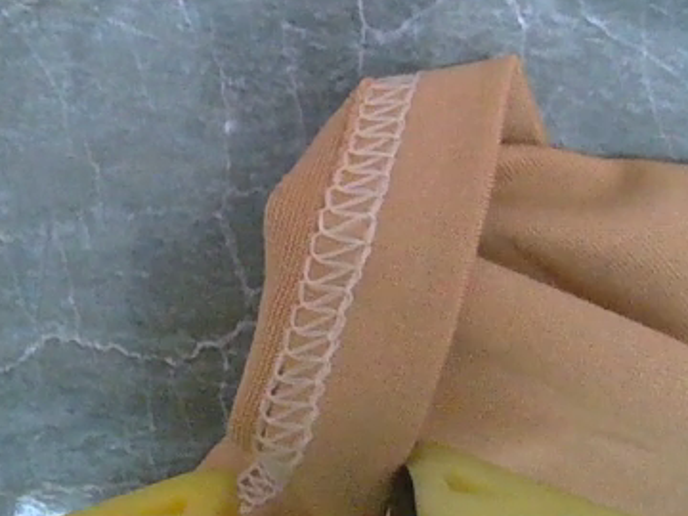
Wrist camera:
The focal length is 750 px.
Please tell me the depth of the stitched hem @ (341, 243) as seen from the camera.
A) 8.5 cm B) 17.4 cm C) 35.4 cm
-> A
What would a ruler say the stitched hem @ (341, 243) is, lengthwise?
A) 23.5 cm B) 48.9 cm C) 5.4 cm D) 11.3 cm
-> C
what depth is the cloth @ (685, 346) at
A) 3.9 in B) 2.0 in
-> A
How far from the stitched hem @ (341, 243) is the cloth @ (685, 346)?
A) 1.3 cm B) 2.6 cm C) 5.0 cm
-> C
